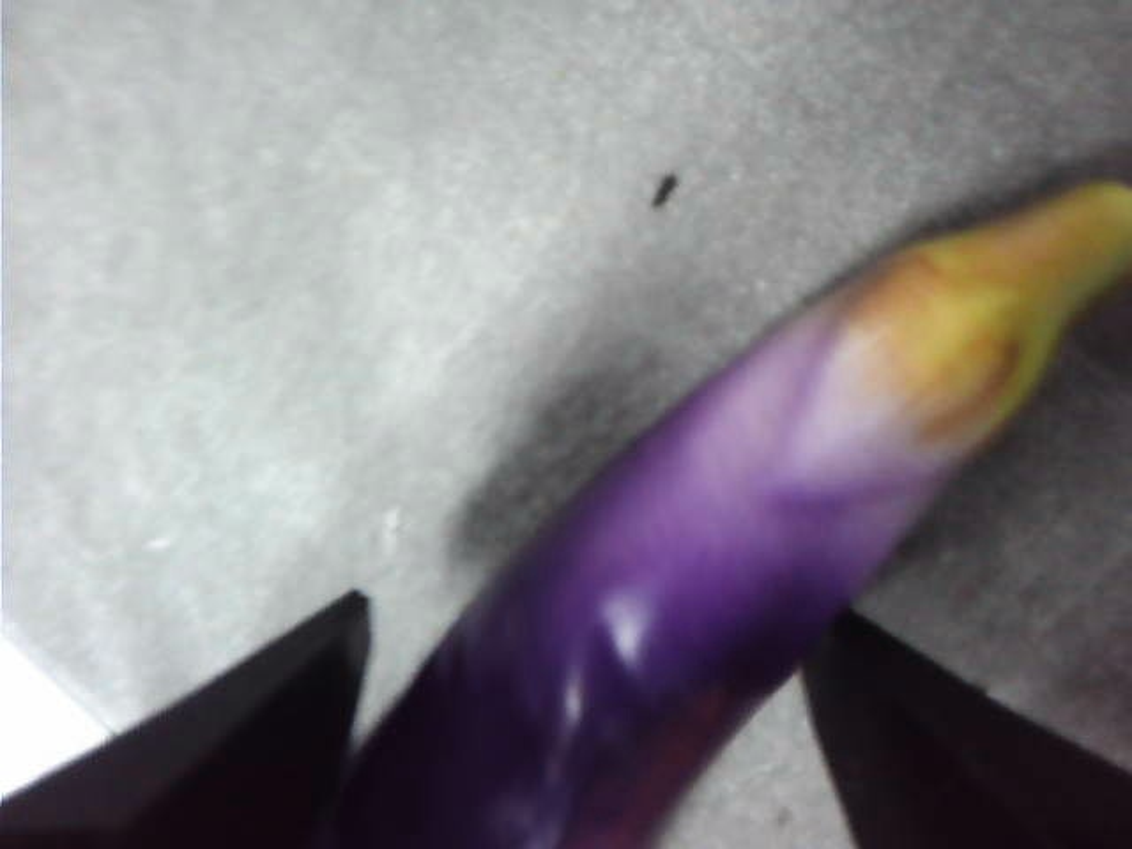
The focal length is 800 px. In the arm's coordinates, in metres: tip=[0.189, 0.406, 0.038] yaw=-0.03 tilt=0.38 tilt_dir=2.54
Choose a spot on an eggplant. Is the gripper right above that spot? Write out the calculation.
Eggplant: at (710, 584)
Spot straight below the gripper: (586, 613)
Offset right in the picture ≈ 0.022 m
Offset up in the picture ≈ 0.019 m
Picture right, in the arm's axes = (cos(yaw), sin(yaw)) = (cos(-0.03), sin(-0.03)) = (1.000, -0.030)
Picture up, in the arm's axes = (-sin(yaw), cos(yaw)) = (0.030, 1.000)
Move = offset right × picture right + offset up × picture up = 0.022 × (1.000, -0.030) + 0.019 × (0.030, 1.000) = (0.023, 0.018) m
New position = tip + move = (0.189, 0.406) + (0.023, 0.018) = (0.212, 0.424) m
Distance to move = √(0.023² + 0.018²) = 0.029 m
Lined up (within 0.02 m)? 0.029 ≥ 0.02, so no
